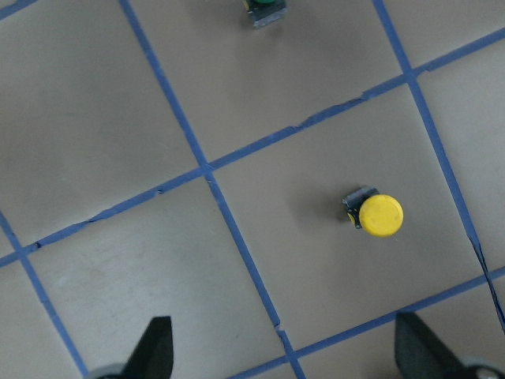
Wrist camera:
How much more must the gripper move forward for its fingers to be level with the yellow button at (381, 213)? 17.3 centimeters
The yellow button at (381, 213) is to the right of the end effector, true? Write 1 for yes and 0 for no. 1
